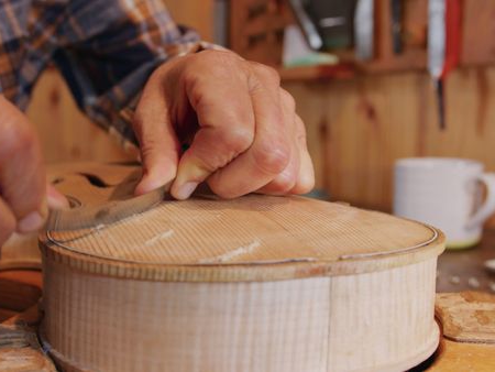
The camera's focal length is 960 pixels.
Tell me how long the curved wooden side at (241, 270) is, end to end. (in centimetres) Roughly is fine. ~19 cm
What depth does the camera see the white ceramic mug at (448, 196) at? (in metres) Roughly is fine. ~0.87 m
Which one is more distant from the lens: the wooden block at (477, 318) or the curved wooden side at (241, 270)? The wooden block
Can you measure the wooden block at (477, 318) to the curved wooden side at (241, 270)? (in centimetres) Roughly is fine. ~16 cm
